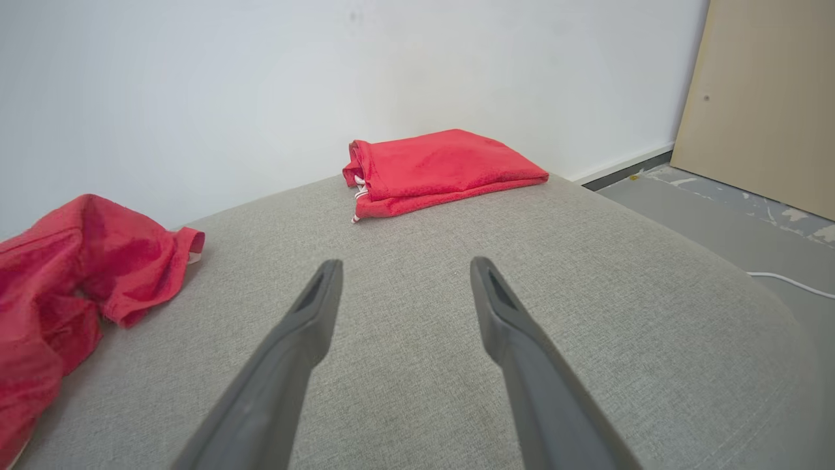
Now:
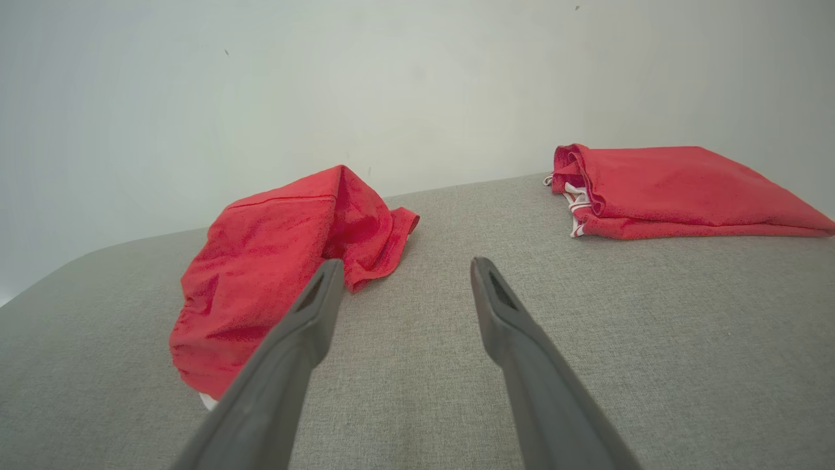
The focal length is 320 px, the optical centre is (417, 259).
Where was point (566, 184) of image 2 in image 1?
[355, 177]
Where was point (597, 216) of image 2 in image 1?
[371, 200]
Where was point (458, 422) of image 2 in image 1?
hidden
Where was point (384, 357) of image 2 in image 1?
[155, 382]
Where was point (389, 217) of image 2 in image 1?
[169, 239]
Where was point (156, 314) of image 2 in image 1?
out of view
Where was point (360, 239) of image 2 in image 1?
[135, 269]
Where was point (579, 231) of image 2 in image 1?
[355, 216]
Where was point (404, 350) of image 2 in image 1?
[177, 369]
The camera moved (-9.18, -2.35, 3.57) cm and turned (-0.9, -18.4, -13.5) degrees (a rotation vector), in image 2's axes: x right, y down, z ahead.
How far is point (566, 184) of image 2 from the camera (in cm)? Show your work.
Same point in image 1: (355, 177)
Lens distortion: small
Corrected for the turn = (355, 177) rotated by (0.9, 18.4, 13.5) degrees = (479, 172)
Disparity in x = 479 − 566 = -87 px
Pixels from centre = 479 − 417 = 62 px
Depth = (focal length × move right − pixels from centre × move ahead) ÷ disparity = (320 × (-9.18) − 62 × 3.57) ÷ (-87) = (-2937.6 − 221.34) ÷ (-87) = -3158.94 ÷ (-87) = 36.3 cm
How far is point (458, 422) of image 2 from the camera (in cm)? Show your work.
Same point in image 1: hidden, so can't triangulate
Estimated depth ≈ 17.9 cm
